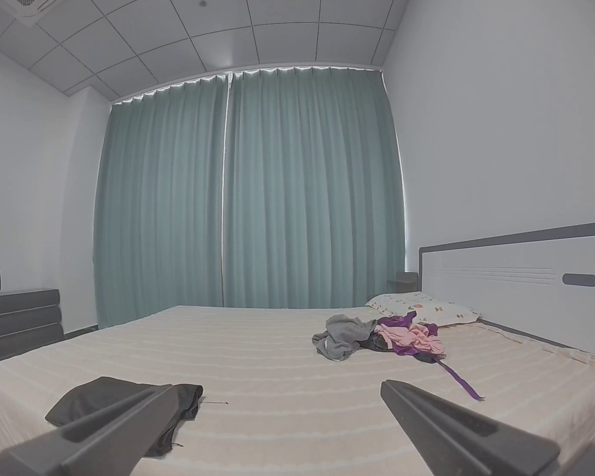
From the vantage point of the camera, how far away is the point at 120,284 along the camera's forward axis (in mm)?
1939

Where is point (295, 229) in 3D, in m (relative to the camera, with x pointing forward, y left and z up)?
(2.015, 0.013, 0.076)

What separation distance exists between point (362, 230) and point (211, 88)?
2206 millimetres

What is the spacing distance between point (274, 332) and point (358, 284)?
118.4cm

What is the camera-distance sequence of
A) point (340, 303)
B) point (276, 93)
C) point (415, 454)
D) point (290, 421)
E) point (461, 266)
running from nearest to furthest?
point (415, 454)
point (290, 421)
point (461, 266)
point (340, 303)
point (276, 93)

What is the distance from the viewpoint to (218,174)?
2.070 meters

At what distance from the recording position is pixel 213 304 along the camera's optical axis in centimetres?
192.1

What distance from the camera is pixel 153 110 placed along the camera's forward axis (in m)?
2.188

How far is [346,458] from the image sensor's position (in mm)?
252

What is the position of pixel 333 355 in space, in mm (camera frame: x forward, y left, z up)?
(660, -123, -371)

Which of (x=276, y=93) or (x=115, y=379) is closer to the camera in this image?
(x=115, y=379)

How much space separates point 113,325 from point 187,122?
2378mm

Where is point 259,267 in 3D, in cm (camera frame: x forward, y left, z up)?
(197.0, 33.7, -26.0)

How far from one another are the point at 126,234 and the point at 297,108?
7.210 ft

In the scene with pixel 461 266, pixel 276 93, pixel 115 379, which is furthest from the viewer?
pixel 276 93

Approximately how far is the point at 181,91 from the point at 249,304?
8.249 ft

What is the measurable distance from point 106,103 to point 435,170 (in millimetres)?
3641

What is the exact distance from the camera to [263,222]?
2020 mm

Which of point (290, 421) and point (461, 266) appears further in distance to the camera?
point (461, 266)

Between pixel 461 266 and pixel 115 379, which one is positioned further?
pixel 461 266

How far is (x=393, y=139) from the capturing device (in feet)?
6.982

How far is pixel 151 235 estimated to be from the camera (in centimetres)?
200.1

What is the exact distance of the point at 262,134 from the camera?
212.9 centimetres
